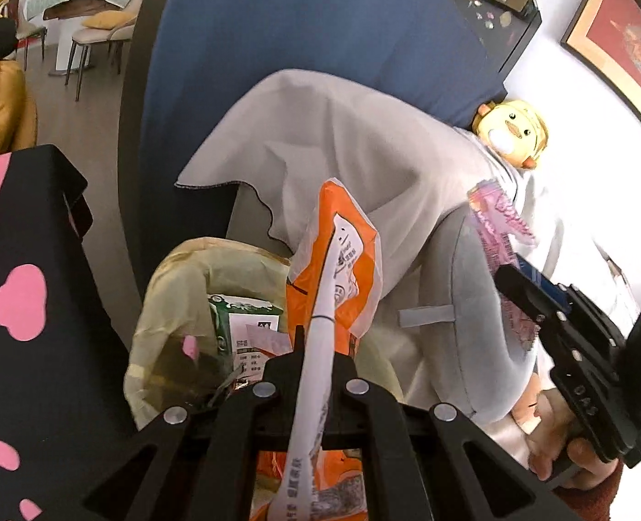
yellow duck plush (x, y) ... (511, 132)
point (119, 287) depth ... 71.1 centimetres
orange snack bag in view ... Yes
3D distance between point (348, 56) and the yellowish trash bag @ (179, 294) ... 40.5 centimetres
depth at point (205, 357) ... 22.2 centimetres
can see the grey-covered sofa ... Yes
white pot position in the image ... Not visible
